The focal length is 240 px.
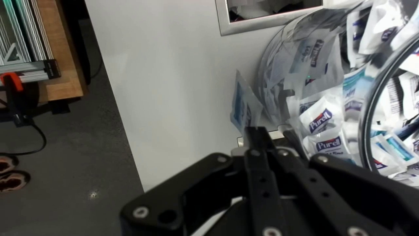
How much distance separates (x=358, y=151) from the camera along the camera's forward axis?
190 millimetres

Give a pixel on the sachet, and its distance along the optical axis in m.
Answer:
[244, 101], 0.185 m

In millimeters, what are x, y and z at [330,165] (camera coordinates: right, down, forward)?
(57, 22, 115)

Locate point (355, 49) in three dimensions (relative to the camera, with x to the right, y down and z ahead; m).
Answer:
(0.137, -0.066, 0.228)

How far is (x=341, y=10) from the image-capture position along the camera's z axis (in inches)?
9.51

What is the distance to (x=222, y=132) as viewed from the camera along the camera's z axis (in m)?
0.44

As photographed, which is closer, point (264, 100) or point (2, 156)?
point (264, 100)

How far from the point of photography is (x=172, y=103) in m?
0.43

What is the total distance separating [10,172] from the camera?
1.39 meters

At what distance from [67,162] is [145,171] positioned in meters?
1.20

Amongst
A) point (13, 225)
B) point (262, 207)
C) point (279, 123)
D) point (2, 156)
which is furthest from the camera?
point (13, 225)

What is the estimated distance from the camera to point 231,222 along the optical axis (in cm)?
8.4

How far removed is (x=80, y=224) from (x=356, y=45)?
180.4 cm

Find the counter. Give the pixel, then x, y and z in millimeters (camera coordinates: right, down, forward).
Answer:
(180, 81), at (-54, -64, 415)

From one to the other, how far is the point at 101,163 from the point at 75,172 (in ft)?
0.54

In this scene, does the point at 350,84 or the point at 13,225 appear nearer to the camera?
the point at 350,84

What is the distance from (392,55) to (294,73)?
9.5 centimetres

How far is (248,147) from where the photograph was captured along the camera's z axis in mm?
142

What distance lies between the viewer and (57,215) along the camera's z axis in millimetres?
1524
